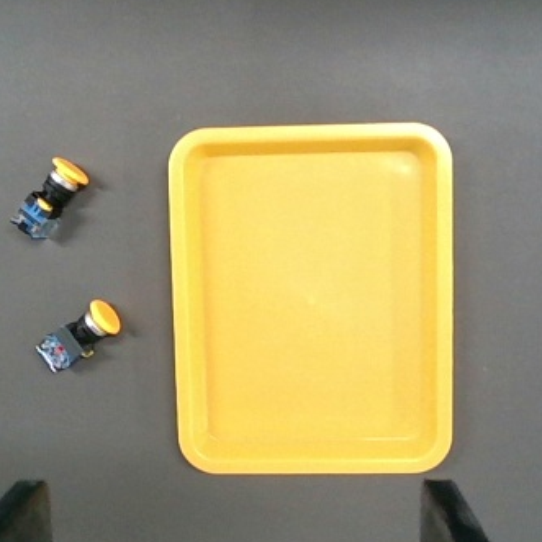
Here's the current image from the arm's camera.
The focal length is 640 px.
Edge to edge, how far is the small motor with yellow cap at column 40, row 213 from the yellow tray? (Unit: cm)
8.7 centimetres

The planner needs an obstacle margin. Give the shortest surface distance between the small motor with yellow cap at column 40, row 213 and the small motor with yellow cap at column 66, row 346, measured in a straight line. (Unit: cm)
7.8 centimetres

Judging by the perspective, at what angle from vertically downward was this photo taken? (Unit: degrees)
5 degrees

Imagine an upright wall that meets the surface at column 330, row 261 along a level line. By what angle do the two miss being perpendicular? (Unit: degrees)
0 degrees

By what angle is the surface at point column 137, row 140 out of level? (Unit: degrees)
0 degrees

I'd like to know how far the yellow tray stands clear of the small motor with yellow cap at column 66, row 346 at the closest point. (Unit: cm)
5.7 centimetres

